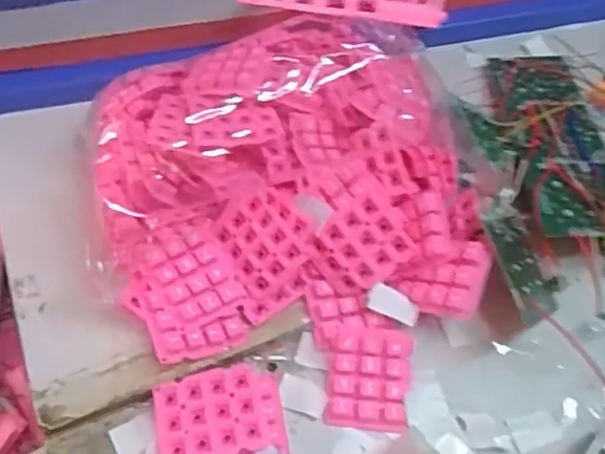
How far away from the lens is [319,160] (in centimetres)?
42.3

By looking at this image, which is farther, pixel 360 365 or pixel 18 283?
pixel 18 283

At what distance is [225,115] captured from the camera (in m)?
0.42

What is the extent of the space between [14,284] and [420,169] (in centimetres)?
28.6

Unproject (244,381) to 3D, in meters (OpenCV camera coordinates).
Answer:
(-0.034, 0.090, 0.375)

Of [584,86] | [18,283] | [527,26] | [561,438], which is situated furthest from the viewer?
[527,26]

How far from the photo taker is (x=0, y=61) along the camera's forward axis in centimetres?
54.0

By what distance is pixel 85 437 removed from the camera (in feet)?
1.21

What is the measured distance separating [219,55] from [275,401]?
0.24 meters

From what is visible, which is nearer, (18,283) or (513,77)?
(18,283)

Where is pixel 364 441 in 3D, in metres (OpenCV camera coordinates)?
(0.036, 0.124, 0.371)

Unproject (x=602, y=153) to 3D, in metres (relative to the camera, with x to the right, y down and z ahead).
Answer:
(0.225, -0.055, 0.474)

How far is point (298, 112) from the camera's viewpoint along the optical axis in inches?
17.10

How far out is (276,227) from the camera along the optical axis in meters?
0.39

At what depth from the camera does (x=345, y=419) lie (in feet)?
1.23

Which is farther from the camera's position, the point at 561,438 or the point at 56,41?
the point at 56,41

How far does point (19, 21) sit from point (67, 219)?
243 millimetres

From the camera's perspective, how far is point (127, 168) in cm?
39.8

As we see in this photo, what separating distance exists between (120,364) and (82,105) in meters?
0.25

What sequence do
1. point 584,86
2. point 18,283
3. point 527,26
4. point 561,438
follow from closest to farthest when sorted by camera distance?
point 561,438, point 18,283, point 584,86, point 527,26

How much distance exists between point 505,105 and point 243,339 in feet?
0.97

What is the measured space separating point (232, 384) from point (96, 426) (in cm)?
8.2

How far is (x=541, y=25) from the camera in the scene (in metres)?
0.61
